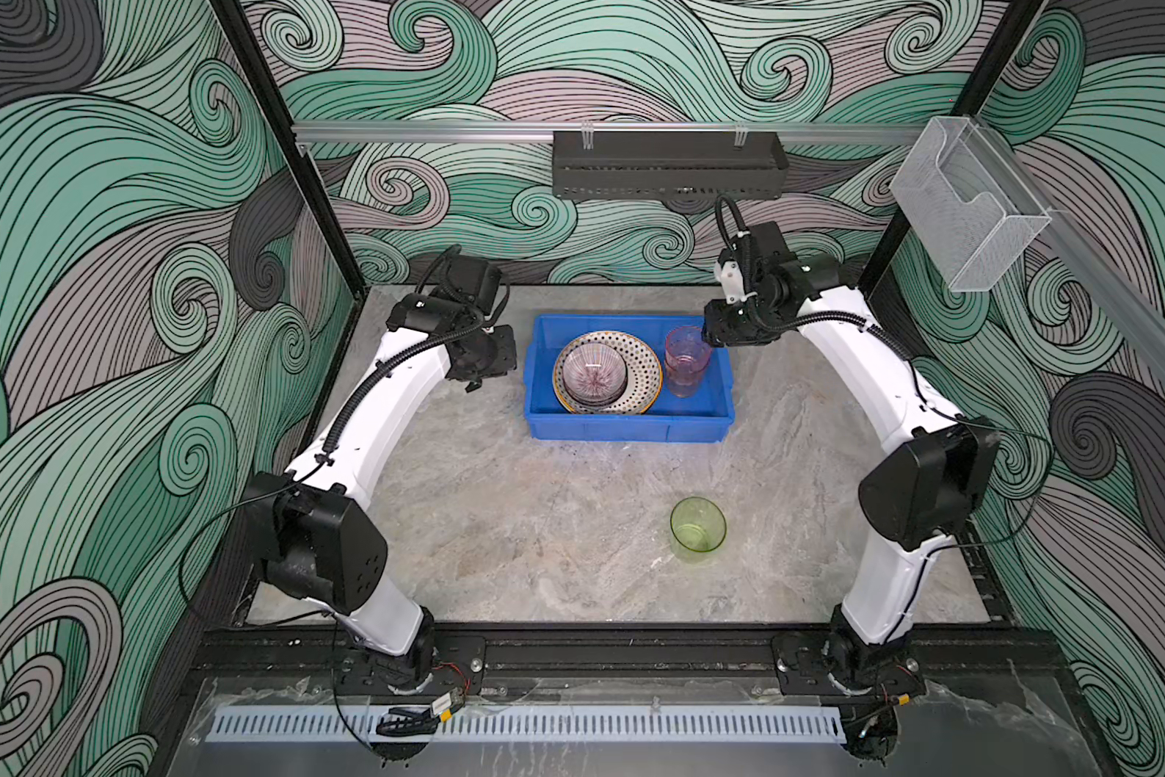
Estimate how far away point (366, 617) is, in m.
0.538
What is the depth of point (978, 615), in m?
0.797
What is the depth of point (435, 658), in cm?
74.8
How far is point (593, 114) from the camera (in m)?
0.971
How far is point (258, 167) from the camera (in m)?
0.908
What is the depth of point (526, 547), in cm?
86.1
